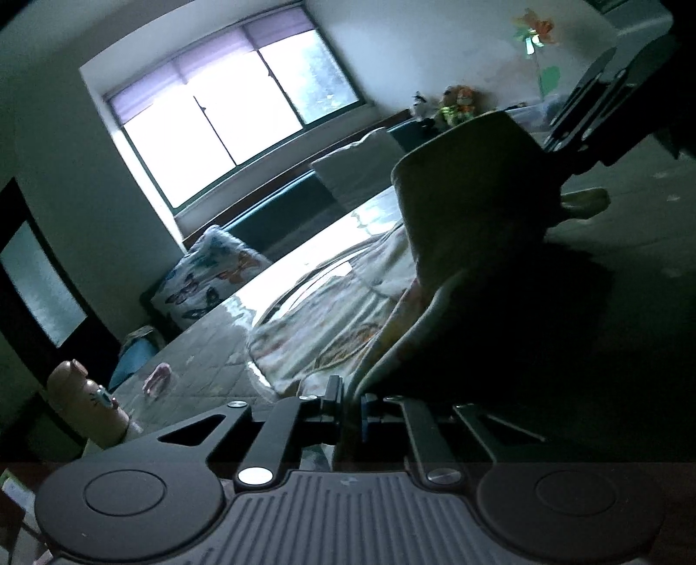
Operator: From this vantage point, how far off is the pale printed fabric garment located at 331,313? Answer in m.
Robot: 0.38 m.
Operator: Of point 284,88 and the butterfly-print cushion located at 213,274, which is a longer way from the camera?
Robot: Point 284,88.
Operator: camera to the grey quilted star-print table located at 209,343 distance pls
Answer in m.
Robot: 0.51 m.
